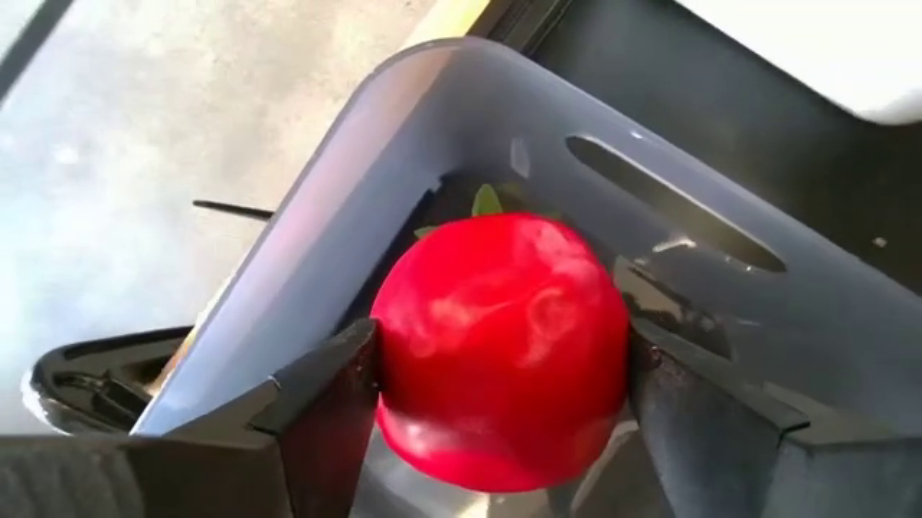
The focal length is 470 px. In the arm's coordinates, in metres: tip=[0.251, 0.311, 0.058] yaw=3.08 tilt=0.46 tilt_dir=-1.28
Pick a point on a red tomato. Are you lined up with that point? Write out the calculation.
Red tomato: at (503, 346)
Where the gripper would land: (507, 344)
Gap right in the image ≈ 0.001 m
Gap up in the image ≈ 0.002 m
Image right, in the arm's axes = (cos(yaw), sin(yaw)) = (cos(3.08), sin(3.08)) = (-0.998, 0.062)
Image up, in the arm's axes = (-sin(yaw), cos(yaw)) = (-0.062, -0.998)
Move = gap right × image right + gap up × image up = 0.001 × (-0.998, 0.062) + 0.002 × (-0.062, -0.998) = (-0.001, -0.002) m
Goal = tip + move = (0.251, 0.311) + (-0.001, -0.002) = (0.250, 0.309) m
Length of the move = √((-0.001)² + (-0.002)²) = 0.002 m
Lined up (within 0.02 m)? 0.002 < 0.02, so yes
